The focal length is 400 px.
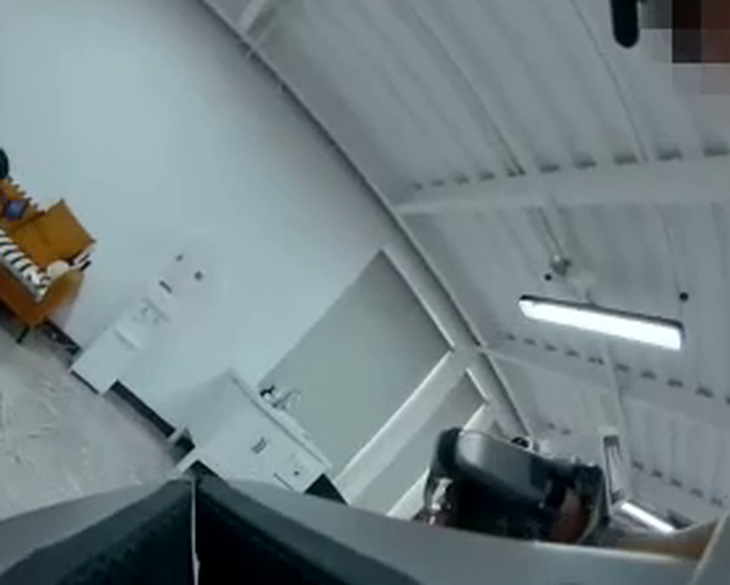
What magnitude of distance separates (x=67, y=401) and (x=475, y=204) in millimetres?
3059

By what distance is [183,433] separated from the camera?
116.19 inches

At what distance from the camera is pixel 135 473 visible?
6.318ft

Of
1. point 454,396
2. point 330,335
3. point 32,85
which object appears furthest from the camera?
point 454,396

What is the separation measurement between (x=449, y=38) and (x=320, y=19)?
978 mm

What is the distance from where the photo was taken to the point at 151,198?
270.8 centimetres

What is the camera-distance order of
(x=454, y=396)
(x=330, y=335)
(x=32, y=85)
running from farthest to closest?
(x=454, y=396) → (x=330, y=335) → (x=32, y=85)

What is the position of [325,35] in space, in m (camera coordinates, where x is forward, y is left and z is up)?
(2.728, 0.164, 1.886)

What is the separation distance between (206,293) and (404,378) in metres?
2.41

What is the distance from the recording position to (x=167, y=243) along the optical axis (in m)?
2.81

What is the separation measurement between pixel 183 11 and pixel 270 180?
1.63m

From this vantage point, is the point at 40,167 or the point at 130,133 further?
the point at 130,133

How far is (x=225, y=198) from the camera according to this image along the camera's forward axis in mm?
3051

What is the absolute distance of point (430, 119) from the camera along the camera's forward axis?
9.562 feet

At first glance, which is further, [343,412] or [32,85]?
[343,412]

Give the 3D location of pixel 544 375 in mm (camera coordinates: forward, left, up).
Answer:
(4775, -2077, -912)

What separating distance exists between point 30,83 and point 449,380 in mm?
5031

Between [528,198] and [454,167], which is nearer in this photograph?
[528,198]

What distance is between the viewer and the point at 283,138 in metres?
3.29

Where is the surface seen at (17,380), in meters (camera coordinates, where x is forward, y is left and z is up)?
(1.460, 1.704, -0.473)

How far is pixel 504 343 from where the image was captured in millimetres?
4660

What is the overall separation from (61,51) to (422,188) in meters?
3.21

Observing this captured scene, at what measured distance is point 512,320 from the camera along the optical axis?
438.6 centimetres
